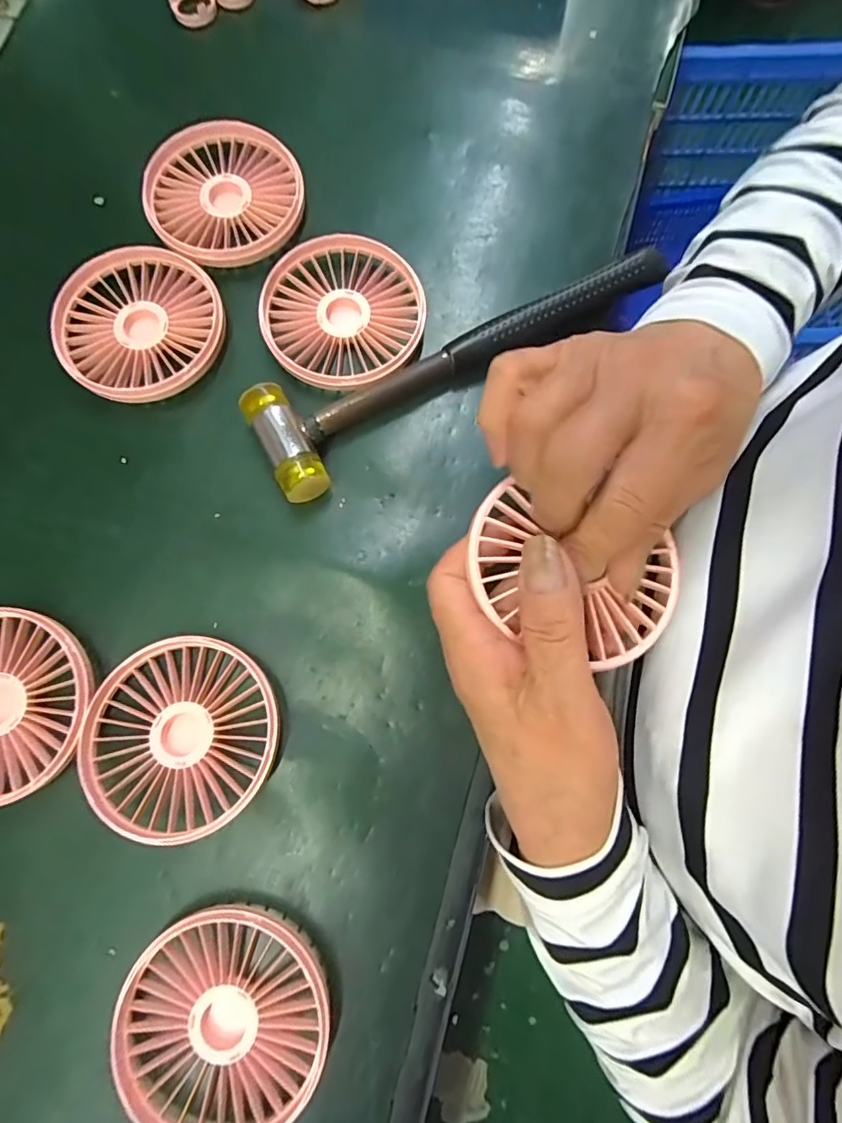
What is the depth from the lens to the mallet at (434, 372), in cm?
28.5
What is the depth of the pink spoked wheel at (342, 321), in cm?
29.2
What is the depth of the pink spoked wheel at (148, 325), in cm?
29.0
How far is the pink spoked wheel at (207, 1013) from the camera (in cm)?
22.7
